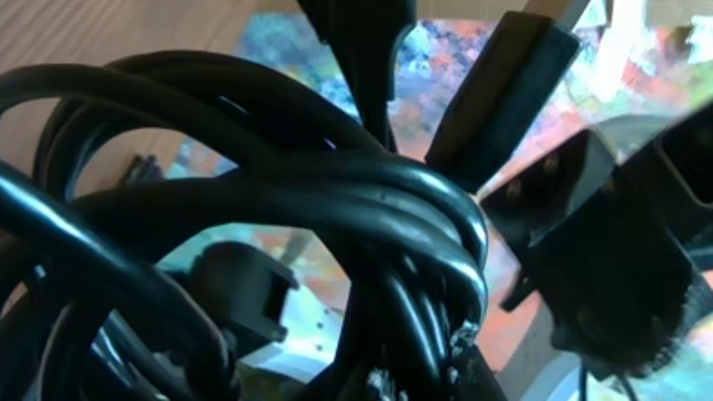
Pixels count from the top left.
| farther of the spot at pixel (260, 216) and the spot at pixel (421, 22) | the spot at pixel (421, 22) |
| the spot at pixel (439, 193) camera distance | 90 mm |
| range to the spot at pixel (677, 155) | 259 mm |
